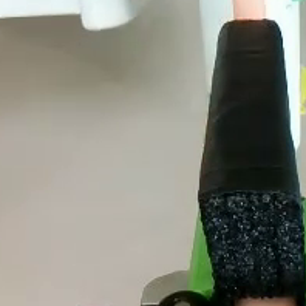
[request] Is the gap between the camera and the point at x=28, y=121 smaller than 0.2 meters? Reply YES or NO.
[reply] NO
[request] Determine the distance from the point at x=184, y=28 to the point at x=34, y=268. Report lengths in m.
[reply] 0.203
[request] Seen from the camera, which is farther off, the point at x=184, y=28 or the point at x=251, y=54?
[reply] point at x=184, y=28
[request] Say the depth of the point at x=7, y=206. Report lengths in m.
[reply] 0.376
